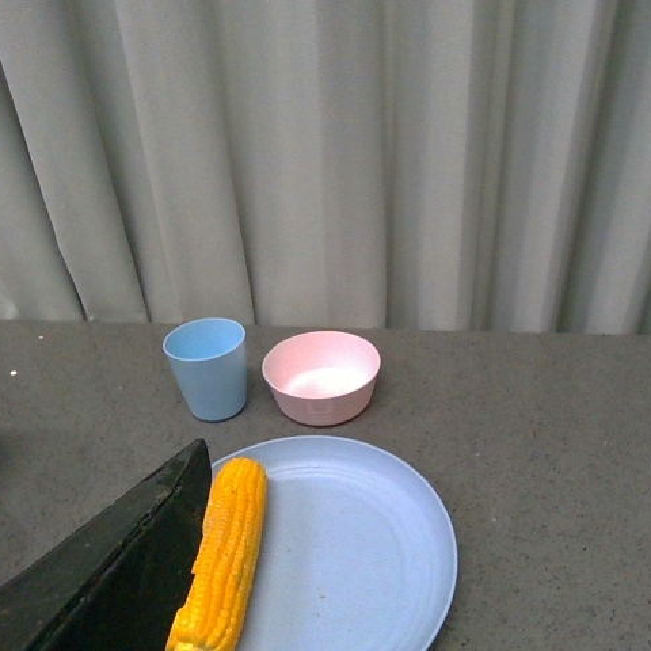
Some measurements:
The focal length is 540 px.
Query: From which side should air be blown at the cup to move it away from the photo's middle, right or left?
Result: right
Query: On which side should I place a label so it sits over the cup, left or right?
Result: left
